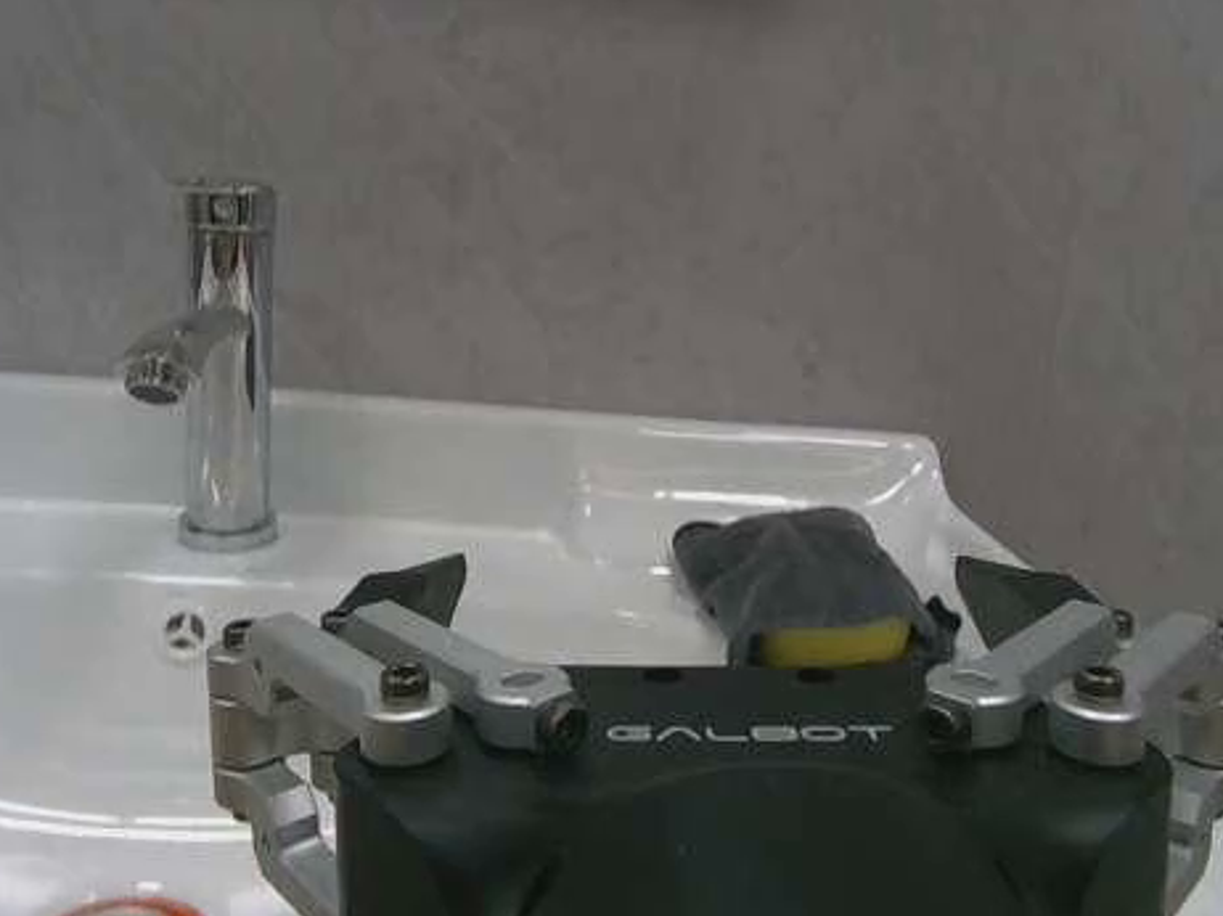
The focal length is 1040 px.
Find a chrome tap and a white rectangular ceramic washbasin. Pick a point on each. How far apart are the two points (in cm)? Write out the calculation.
Chrome tap: pixel (231, 501), depth ≈ 54.1 cm
White rectangular ceramic washbasin: pixel (19, 602), depth ≈ 49.3 cm
Offset in the image plane ≈ 9.2 cm
Depth offset = 54.1 − 49.3 = 4.8 cm
Straight-line distance = √(offset in the image plane² + depth offset²) = √(9.2² + 4.8²) = 10.4 cm
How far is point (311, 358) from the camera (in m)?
0.614
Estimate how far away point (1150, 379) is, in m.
0.674
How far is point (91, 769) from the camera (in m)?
0.486
